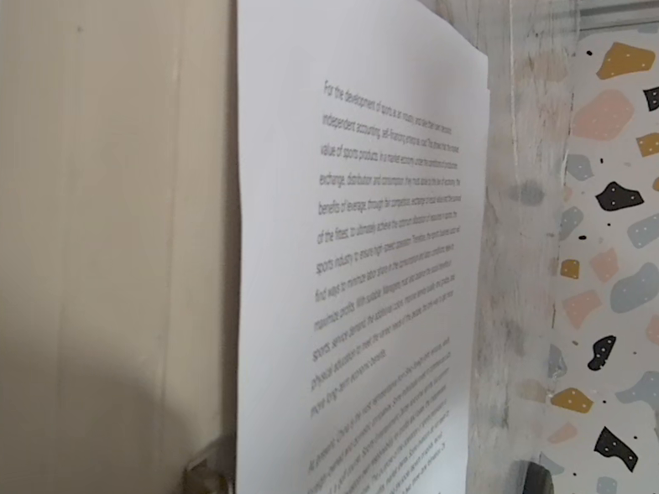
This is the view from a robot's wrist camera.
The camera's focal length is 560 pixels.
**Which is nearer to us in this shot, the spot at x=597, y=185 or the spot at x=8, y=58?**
The spot at x=8, y=58 is nearer the lens.

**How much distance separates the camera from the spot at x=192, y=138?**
The depth is 93 mm.

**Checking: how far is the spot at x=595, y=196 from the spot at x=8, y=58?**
Looks like 772 mm.

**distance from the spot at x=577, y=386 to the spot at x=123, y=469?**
I get 750 mm.

